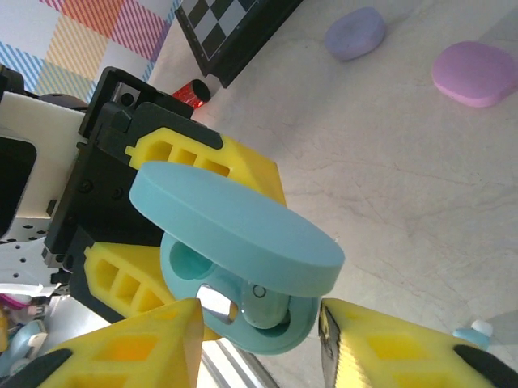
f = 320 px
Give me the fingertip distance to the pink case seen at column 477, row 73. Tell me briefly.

About 25.9 centimetres.

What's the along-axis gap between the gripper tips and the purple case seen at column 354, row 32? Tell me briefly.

Something like 28.8 centimetres.

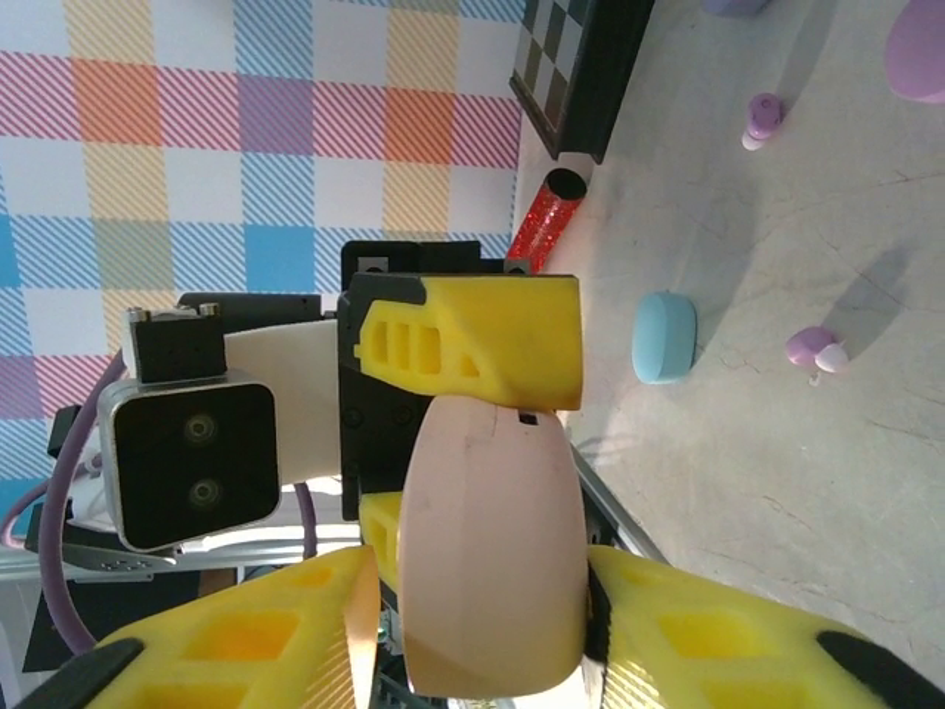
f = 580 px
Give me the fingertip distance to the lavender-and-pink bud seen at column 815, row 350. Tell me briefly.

About 23.0 centimetres.

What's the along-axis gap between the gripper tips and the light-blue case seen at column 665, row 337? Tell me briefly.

Something like 25.9 centimetres.

